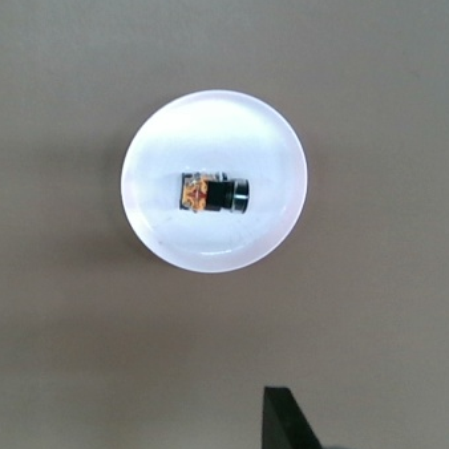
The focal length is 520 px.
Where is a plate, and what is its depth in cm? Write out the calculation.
Pixel: (210, 130)
Opposite edges: (121, 181), (306, 181)
Size in pixels = 306 - 121 = 185 px
Physical size ≈ 18.4 cm
Distance from the camera = focal length * physical size / size in pixels = 520 * 18.4 / 185 = 51.7 cm
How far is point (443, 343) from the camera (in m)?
0.58
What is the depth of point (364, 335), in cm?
57.4
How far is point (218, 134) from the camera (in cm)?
51.1
